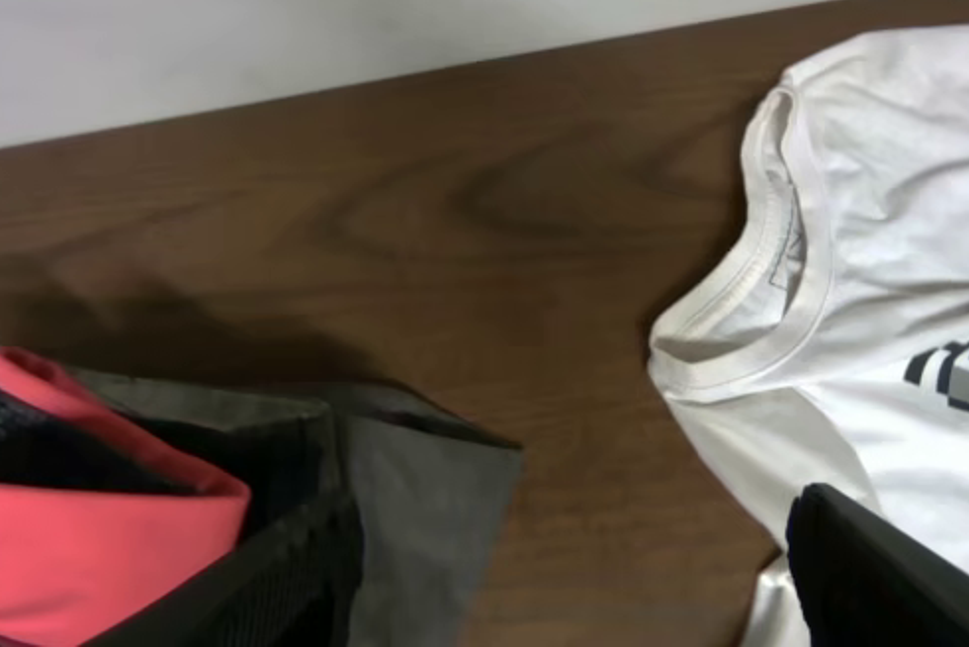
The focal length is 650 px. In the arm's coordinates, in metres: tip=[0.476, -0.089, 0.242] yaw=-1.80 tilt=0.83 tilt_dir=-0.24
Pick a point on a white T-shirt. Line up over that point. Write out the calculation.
White T-shirt: pixel (924, 353)
Going straight down, the gripper lands at: (565, 535)
Offset right in the picture ≈ 0.198 m
Offset up in the picture ≈ 0.097 m
Picture right, in the arm's axes = (cos(yaw), sin(yaw)) = (cos(-1.80), sin(-1.80)) = (-0.227, -0.974)
Picture up, in the arm's axes = (-sin(yaw), cos(yaw)) = (0.974, -0.227)
Move = offset right × picture right + offset up × picture up = 0.198 × (-0.227, -0.974) + 0.097 × (0.974, -0.227) = (0.050, -0.215) m
New position = tip + move = (0.476, -0.089) + (0.050, -0.215) = (0.526, -0.304) m
Distance to move = √(0.050² + (-0.215)²) = 0.221 m
Lined up before moving (within 0.02 m)? 0.221 ≥ 0.02, so no
